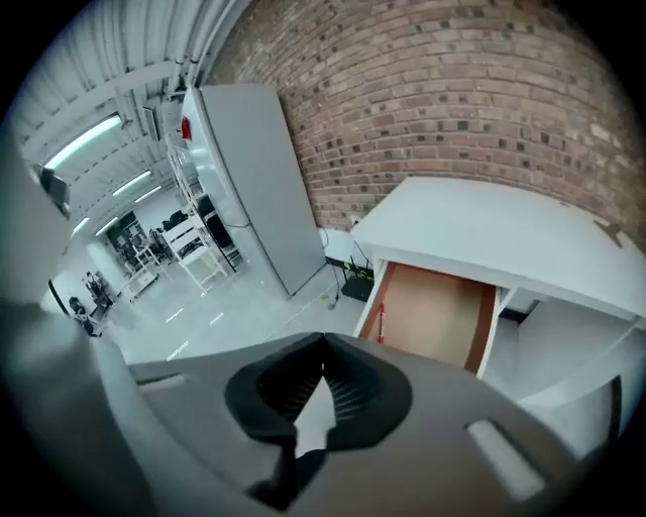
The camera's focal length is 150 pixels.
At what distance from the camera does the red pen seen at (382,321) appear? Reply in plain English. The depth at the red pen seen at (382,321) is 385 millimetres.
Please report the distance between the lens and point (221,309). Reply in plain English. Looking through the camera, point (221,309) is about 1328 millimetres away.
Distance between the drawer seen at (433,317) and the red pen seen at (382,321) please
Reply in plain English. The distance separating the drawer seen at (433,317) and the red pen seen at (382,321) is roughly 144 millimetres.
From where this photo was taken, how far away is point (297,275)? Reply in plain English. The depth of point (297,275) is 1238 millimetres.
